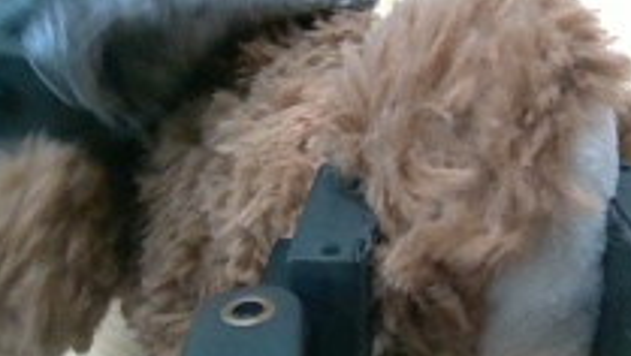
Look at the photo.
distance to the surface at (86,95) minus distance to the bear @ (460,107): 8.9 cm.
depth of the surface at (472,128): 8.0 cm.
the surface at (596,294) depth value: 8.1 cm.
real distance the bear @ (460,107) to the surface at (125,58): 11.2 cm.
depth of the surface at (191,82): 18.0 cm.
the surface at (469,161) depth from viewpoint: 7.9 cm.
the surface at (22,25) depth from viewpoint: 17.3 cm.
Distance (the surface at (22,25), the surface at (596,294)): 15.1 cm.
